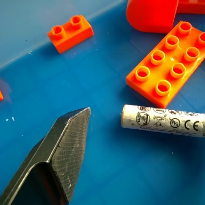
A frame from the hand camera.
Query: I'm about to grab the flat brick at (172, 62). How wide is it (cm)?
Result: 3.1
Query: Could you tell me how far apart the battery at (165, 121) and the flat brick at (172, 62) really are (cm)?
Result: 4.4
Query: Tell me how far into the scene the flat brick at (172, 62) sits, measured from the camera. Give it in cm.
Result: 11.4
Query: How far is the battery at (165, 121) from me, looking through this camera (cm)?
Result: 9.4
